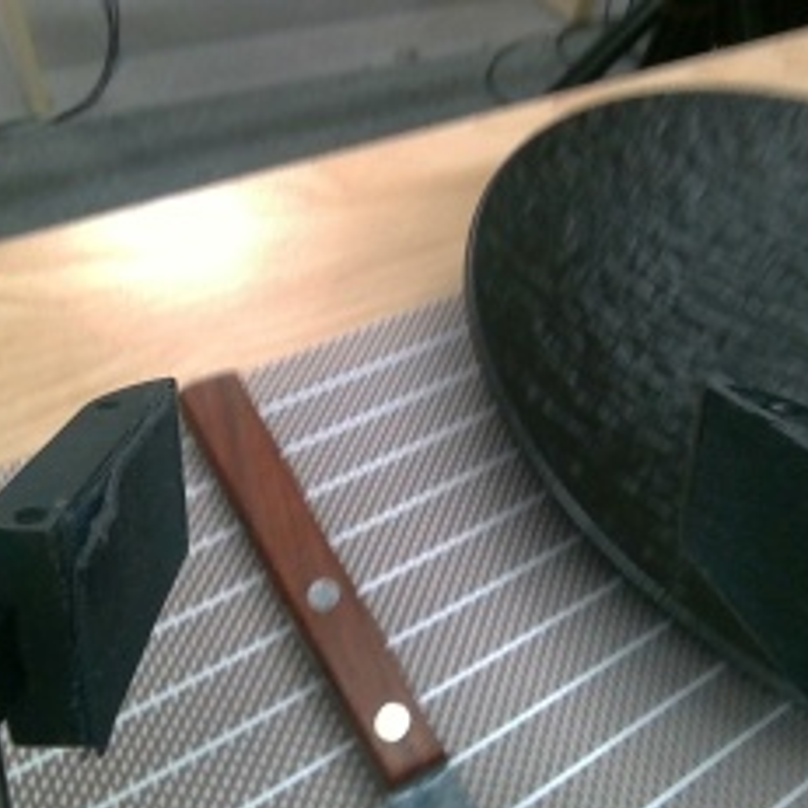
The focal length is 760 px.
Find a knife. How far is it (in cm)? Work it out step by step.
Position in the image: (431, 806)
Edges: (302, 628), (358, 599)
Apparent size = √((358 − 302)² + (628 − 599)²) = 63 px
True size ≈ 1.2 cm
Depth = focal length × true size / apparent size = 760 × 1.2 / 63 = 14.5 cm
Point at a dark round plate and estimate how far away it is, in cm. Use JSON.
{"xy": [757, 239], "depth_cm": 22.8}
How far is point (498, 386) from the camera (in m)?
0.166
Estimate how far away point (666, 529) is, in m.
0.160
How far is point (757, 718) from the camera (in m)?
0.156
